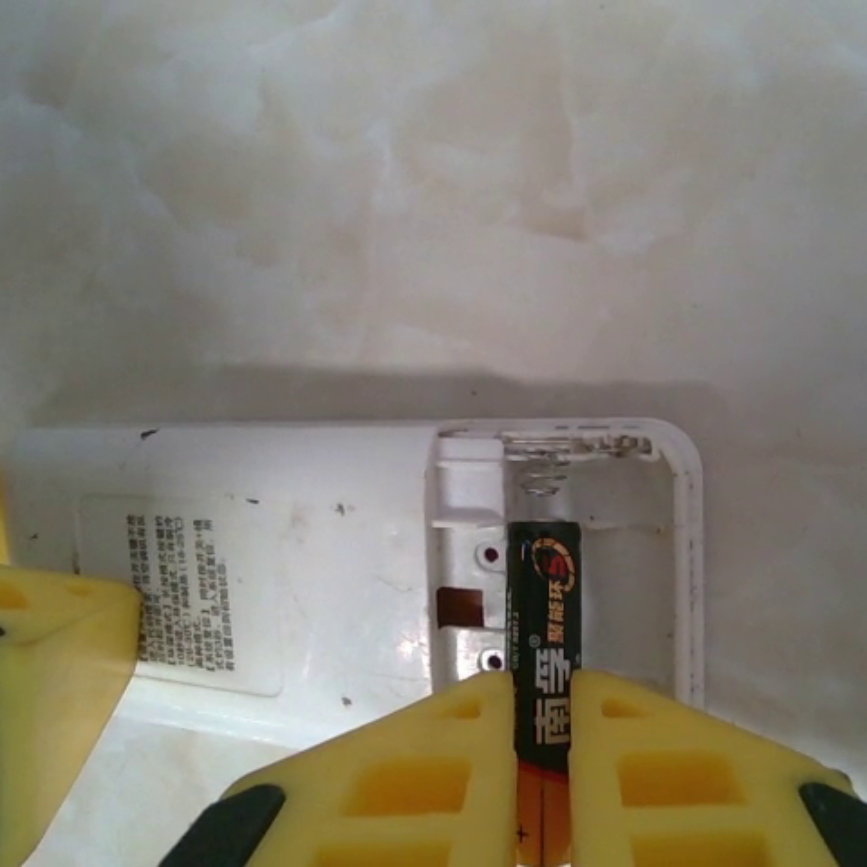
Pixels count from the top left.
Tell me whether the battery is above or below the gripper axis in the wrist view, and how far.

up by 0.6 inches

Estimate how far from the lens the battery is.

3.8 inches

